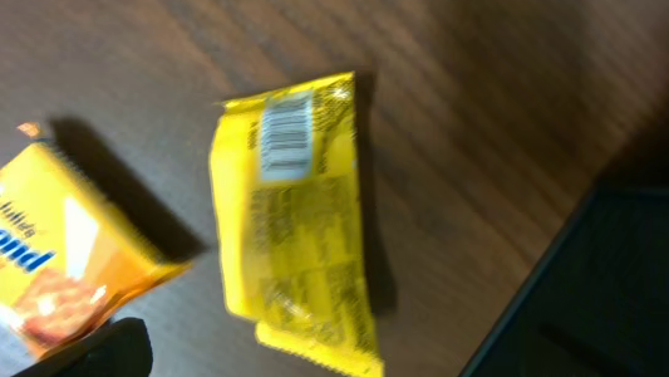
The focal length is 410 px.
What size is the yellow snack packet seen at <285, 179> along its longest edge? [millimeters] ~98 millimetres.
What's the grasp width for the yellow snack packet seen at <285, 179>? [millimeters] ~50 millimetres.
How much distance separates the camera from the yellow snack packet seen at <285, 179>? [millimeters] ~136 millimetres.
